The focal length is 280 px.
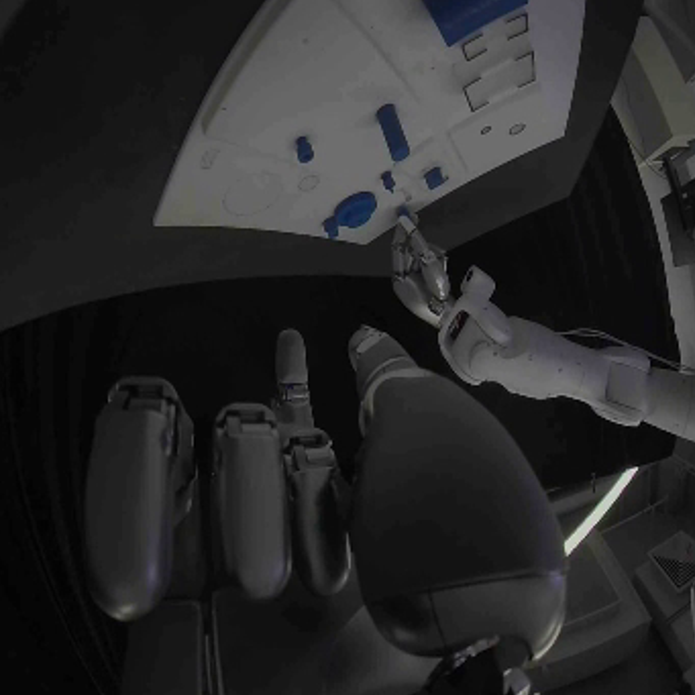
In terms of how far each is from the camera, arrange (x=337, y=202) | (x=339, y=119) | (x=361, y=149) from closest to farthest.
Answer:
(x=339, y=119)
(x=361, y=149)
(x=337, y=202)

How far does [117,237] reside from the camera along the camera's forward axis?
211 mm

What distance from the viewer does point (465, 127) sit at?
0.248 metres

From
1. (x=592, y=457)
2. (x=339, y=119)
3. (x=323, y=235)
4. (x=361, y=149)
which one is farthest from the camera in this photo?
(x=592, y=457)

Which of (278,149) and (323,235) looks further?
(323,235)

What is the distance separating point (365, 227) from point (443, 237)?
0.961ft

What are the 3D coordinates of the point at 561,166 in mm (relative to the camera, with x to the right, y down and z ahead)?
(384, -281, 380)

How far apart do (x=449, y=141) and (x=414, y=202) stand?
13.6 cm

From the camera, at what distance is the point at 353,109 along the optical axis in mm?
191

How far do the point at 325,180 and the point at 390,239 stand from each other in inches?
11.12

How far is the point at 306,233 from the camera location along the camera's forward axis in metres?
0.394

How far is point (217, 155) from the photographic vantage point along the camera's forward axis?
19.2cm

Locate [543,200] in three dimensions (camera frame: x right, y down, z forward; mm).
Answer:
(475, -306, 552)

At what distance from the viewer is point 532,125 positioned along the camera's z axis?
0.821 ft

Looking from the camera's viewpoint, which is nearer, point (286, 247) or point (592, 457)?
point (286, 247)

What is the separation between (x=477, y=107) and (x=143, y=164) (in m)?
0.273

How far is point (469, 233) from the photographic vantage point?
0.668 meters

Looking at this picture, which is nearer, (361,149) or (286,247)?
(361,149)

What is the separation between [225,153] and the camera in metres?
0.193

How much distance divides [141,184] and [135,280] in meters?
0.156

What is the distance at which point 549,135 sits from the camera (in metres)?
0.273

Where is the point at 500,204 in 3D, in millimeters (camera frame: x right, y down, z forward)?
(325, -256, 520)

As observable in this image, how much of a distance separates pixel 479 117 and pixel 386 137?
0.421 feet
